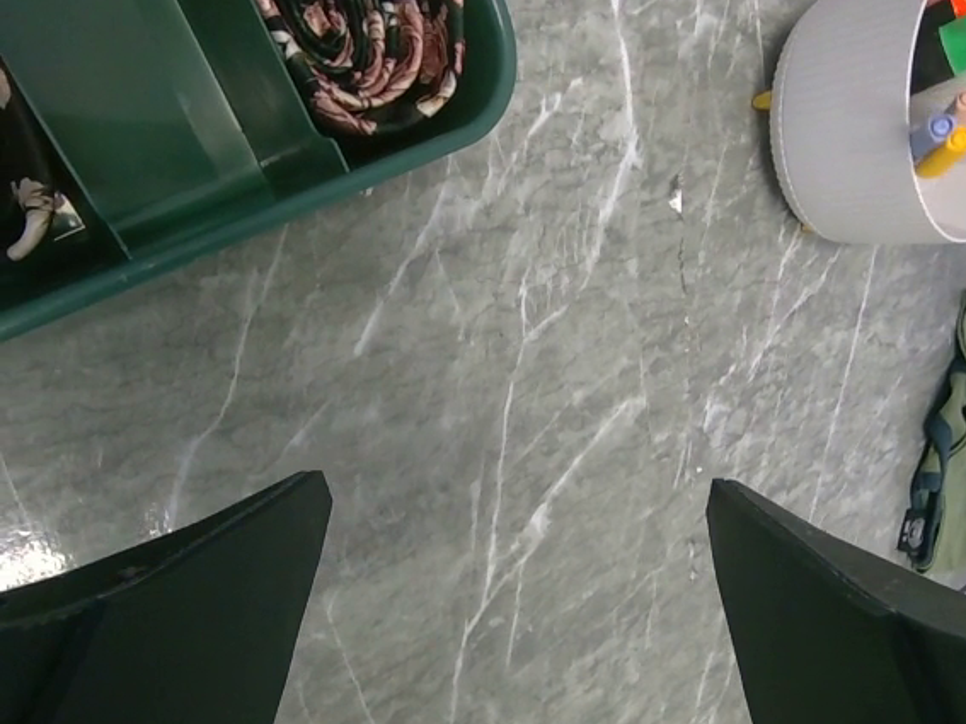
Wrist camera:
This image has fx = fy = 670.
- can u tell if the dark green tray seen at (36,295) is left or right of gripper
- Left, judging by the image.
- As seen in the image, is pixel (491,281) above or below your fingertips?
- In the image, pixel (491,281) is above the fingertips.
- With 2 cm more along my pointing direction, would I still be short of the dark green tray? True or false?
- True
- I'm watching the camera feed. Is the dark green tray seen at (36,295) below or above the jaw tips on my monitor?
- The dark green tray seen at (36,295) appears above the jaw tips in the picture.
